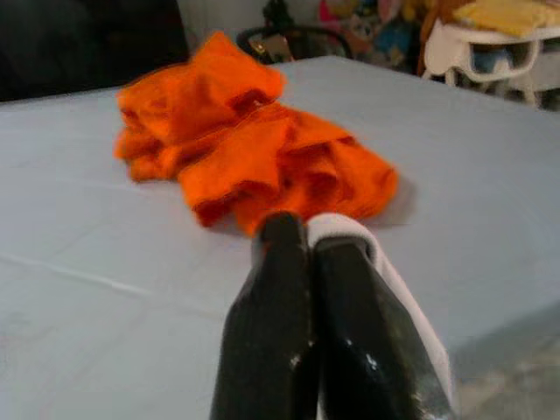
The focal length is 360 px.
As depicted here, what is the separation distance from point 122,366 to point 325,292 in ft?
0.56

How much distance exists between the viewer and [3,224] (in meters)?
0.32

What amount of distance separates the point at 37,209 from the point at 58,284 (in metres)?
0.13

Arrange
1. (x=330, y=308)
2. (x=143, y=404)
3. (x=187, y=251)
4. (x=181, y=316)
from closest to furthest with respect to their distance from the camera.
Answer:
(x=330, y=308)
(x=143, y=404)
(x=181, y=316)
(x=187, y=251)

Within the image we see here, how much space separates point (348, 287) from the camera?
6.5 centimetres

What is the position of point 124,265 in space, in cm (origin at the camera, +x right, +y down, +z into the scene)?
(-11.6, 4.2, 25.9)

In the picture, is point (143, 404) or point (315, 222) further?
point (143, 404)

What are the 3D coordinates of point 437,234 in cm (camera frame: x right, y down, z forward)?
(11.2, 1.9, 26.0)

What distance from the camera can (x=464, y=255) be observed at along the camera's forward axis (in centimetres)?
24.2

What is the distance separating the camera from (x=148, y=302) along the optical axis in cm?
22.8

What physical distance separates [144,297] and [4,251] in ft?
0.48

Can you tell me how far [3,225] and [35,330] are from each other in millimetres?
159

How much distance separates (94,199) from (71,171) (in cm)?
9.1

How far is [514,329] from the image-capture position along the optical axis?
19.4 cm

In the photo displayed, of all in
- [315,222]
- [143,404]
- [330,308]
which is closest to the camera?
[330,308]

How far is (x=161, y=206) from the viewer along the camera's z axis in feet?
1.06

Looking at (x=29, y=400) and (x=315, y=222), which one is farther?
(x=29, y=400)

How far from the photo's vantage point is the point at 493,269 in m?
0.23

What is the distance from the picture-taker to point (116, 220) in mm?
312

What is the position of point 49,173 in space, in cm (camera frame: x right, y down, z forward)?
(-27.1, -4.0, 40.9)

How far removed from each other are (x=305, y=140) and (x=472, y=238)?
0.14 meters

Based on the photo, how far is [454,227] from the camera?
10.44 inches

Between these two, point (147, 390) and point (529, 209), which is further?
point (529, 209)
